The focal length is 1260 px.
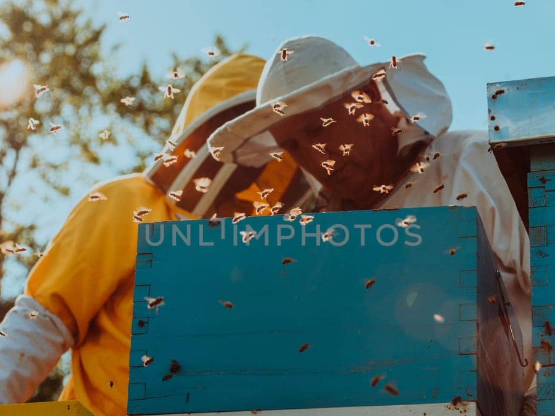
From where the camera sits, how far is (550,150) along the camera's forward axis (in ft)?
10.1

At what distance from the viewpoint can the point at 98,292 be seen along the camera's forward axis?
4.78m

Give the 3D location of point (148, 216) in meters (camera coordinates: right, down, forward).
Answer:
(-0.50, 0.03, 4.90)

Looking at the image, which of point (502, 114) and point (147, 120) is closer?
point (502, 114)

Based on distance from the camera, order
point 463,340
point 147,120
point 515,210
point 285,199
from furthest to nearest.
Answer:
1. point 147,120
2. point 285,199
3. point 515,210
4. point 463,340

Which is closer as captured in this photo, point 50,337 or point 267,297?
point 267,297

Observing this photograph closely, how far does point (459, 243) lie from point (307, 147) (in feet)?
6.33

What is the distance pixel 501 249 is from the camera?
4.30 metres

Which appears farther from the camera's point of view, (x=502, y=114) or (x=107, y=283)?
(x=107, y=283)

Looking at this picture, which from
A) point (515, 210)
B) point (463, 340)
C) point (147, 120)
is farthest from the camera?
point (147, 120)

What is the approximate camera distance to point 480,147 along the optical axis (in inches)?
183

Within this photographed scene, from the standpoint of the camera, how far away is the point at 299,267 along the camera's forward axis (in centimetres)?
302

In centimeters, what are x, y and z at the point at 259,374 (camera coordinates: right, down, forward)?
(-4, 39, 293)

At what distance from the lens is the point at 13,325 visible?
4683 millimetres

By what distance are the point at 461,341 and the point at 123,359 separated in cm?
206

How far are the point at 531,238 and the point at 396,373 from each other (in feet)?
1.53

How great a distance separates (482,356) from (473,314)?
0.11 metres

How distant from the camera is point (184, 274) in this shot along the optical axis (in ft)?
10.1

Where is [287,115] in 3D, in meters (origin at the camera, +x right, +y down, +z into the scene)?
(0.04, -0.34, 4.61)

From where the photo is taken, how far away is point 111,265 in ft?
15.8

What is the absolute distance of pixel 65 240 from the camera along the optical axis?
487cm

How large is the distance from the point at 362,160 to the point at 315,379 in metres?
2.00

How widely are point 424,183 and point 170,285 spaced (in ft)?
5.96
